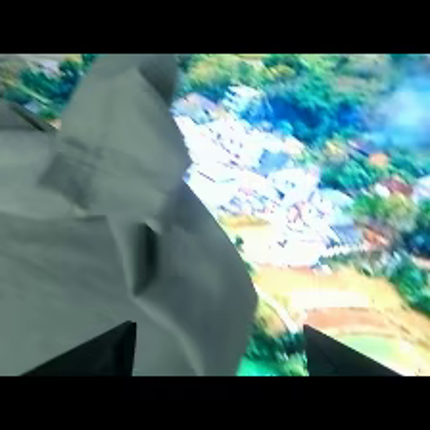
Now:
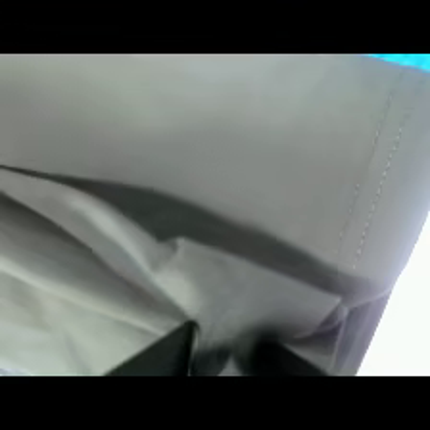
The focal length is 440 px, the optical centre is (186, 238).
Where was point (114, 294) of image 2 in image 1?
[167, 307]
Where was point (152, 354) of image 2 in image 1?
on the gripper
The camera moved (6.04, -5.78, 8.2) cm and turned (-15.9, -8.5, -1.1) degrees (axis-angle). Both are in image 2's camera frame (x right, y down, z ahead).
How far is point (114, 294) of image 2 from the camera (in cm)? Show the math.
Same point in image 1: (167, 307)
Lens distortion: small
Without the rotation = (167, 307) rotated by (15.9, 8.5, 1.1) degrees = (233, 184)
Shift in x = 233 − 114 = 119 px
Pixels from centre = 233 − 186 = 47 px
Depth = (focal length × move right − pixels from centre × move ahead) ÷ shift = (440 × 6.04 − 47 × 8.2) ÷ 119 = (2657.6 − 385.4) ÷ 119 = 2272.2 ÷ 119 = 19.1 cm
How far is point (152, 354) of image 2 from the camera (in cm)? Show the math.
Same point in image 1: it moves with the camera, so can't triangulate
Estimated depth ≈ 12.8 cm
